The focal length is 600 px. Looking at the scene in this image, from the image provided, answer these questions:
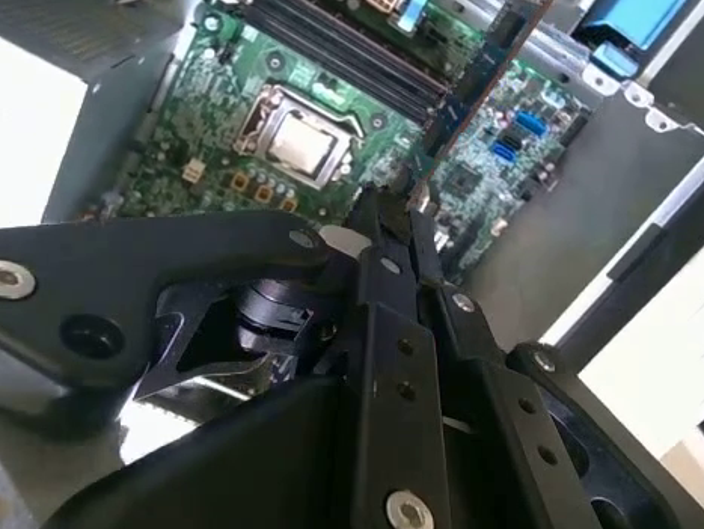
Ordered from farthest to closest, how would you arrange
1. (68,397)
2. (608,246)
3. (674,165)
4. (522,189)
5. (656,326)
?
1. (656,326)
2. (522,189)
3. (608,246)
4. (674,165)
5. (68,397)

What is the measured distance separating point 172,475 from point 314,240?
2.37 inches

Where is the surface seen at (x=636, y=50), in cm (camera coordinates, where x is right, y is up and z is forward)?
(11.5, 8.7, 23.4)

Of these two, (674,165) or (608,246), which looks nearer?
(674,165)

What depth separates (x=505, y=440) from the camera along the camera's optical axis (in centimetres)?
8.2

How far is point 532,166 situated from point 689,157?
0.14m

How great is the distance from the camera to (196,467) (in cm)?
6.6

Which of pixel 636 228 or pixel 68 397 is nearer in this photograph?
pixel 68 397

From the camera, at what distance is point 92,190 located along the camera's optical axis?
35.6 cm

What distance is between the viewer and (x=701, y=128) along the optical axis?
25.1 centimetres

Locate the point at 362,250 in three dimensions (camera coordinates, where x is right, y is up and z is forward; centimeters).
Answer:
(0.2, 0.3, 12.9)

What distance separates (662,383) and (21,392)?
0.57 meters

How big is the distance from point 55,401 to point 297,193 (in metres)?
0.36

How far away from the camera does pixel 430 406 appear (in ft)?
0.27

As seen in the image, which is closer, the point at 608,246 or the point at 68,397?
the point at 68,397

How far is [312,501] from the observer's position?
0.07 m

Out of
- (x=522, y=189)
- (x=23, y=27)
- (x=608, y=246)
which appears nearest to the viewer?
(x=23, y=27)

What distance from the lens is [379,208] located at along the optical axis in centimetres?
14.8

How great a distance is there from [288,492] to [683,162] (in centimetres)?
27.0

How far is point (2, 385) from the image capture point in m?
0.07

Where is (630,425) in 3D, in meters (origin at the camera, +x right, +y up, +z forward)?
(0.262, -0.151, 0.551)

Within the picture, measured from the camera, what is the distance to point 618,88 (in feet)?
0.78
